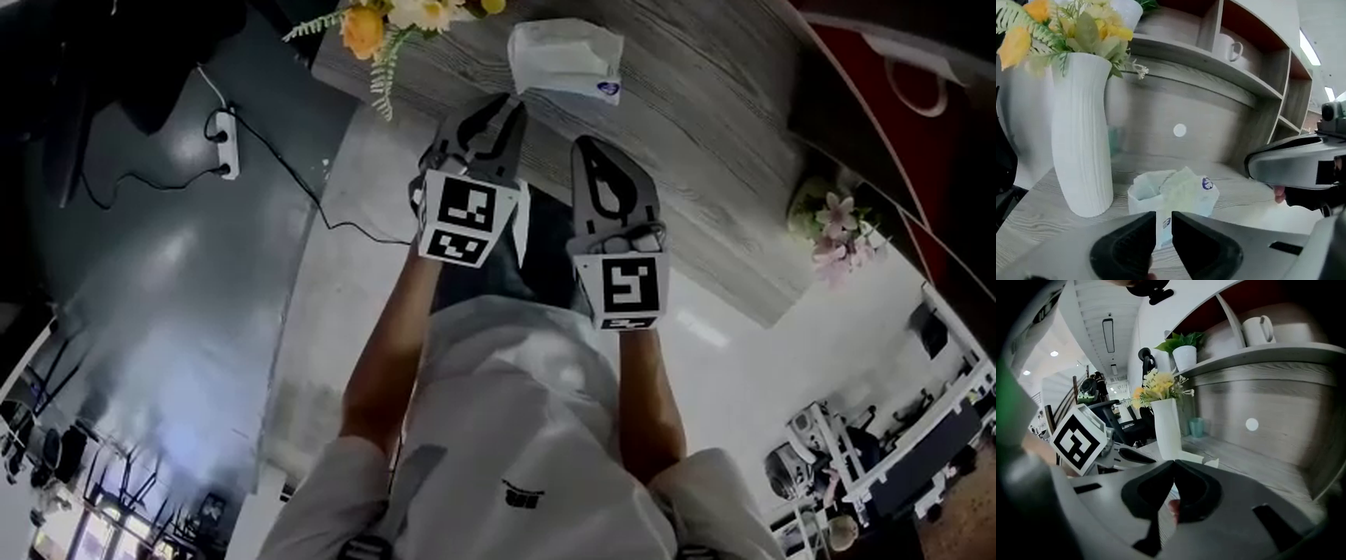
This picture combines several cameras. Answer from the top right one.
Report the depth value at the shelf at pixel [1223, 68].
Close to 27.5cm.

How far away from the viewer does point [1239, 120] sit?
Around 45.1cm.

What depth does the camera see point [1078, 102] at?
10.2cm, roughly.

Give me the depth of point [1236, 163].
The depth is 48.4cm.

